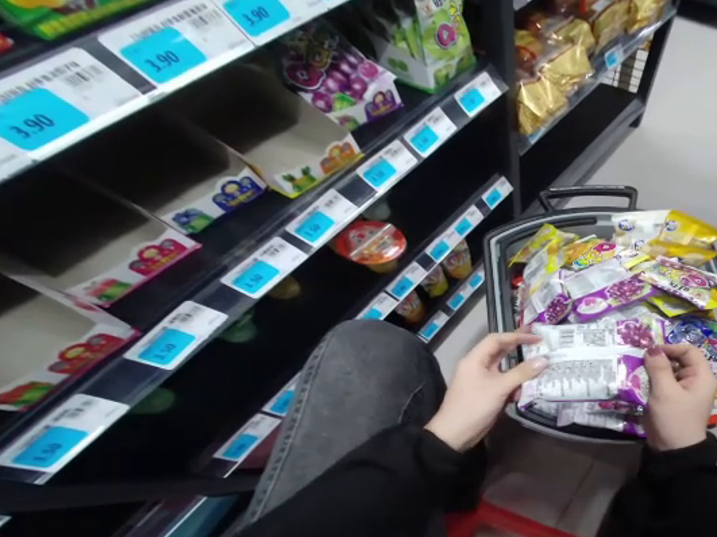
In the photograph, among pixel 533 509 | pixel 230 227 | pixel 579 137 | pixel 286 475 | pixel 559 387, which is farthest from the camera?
pixel 579 137

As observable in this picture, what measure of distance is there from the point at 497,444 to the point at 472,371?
656mm

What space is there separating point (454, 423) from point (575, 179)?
102.4 centimetres

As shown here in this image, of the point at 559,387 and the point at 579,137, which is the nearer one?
the point at 559,387

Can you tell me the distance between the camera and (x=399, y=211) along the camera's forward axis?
798 millimetres

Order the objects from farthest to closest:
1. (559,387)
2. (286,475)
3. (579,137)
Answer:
(579,137)
(286,475)
(559,387)

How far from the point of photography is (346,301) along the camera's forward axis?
0.75 m

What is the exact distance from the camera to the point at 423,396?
16.37 inches

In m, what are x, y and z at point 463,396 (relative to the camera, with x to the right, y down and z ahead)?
(0.070, 0.127, 0.320)

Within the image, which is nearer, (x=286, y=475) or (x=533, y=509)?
(x=286, y=475)

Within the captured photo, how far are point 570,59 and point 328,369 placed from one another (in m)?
0.74

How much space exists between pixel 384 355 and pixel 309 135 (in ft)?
1.22

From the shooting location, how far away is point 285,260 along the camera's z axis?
1.761ft

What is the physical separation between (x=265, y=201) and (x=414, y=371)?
0.29 metres

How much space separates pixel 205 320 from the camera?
514mm

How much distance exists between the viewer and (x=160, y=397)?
0.71 m

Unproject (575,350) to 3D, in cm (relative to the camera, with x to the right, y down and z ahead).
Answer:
(15.8, 8.2, 30.7)

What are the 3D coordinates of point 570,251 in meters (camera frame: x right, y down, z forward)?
(0.313, -0.047, 0.645)

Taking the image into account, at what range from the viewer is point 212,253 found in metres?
0.54

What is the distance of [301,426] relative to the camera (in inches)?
15.27

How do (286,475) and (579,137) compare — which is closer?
(286,475)

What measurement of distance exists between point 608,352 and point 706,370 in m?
0.08

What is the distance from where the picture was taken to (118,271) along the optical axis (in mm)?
513
